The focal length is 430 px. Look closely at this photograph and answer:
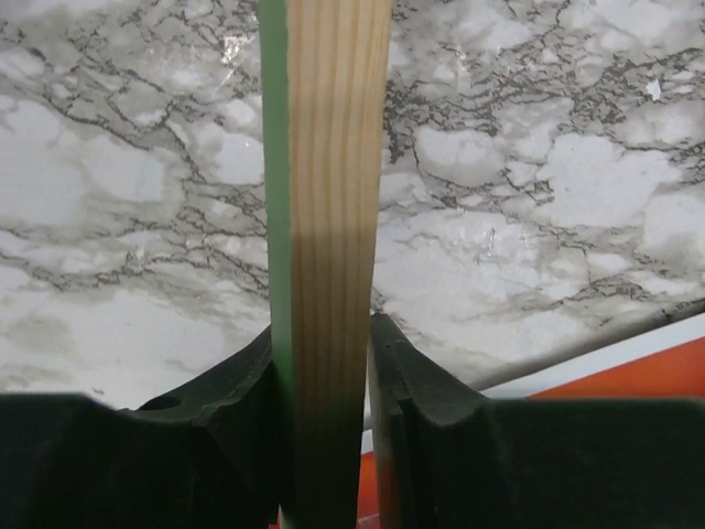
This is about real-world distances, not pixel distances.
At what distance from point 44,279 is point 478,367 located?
8.32 inches

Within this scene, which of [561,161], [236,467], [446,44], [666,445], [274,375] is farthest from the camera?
[561,161]

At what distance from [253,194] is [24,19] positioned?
0.095 meters

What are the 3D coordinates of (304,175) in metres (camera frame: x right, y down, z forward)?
(-0.008, -0.014, 0.066)

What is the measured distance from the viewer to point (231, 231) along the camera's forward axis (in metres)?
0.185

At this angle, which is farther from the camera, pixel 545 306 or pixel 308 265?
pixel 545 306

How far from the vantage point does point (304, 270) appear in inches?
2.82

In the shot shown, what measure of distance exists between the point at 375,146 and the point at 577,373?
0.701 feet

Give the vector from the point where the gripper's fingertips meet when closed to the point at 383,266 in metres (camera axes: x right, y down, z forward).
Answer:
(0.019, -0.020, 0.050)

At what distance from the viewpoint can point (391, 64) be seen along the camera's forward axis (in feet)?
0.534

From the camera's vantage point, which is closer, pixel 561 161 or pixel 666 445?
pixel 666 445

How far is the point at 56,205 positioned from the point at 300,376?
153 mm

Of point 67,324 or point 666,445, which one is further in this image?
point 67,324

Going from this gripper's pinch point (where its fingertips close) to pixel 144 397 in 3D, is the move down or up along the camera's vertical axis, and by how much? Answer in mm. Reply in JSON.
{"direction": "down", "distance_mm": 46}

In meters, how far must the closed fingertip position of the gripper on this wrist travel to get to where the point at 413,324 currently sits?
0.074

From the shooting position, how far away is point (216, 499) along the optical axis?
0.205 feet

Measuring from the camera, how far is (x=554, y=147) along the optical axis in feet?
0.597

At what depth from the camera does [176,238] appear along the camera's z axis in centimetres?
18.4

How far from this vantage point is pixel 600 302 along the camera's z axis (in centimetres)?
21.8

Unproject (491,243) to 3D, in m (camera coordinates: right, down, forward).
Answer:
(0.063, -0.012, 0.199)

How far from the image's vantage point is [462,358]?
22.6cm

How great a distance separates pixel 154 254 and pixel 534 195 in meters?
0.169

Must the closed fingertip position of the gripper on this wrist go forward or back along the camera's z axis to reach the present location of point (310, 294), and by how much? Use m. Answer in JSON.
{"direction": "back", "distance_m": 0.076}

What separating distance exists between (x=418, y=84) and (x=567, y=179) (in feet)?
0.260

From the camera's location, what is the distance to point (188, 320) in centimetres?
20.2

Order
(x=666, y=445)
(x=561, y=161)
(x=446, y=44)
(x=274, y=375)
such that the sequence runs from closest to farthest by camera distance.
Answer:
1. (x=666, y=445)
2. (x=274, y=375)
3. (x=446, y=44)
4. (x=561, y=161)

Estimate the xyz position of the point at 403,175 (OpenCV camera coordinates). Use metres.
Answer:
(0.020, -0.039, 0.182)
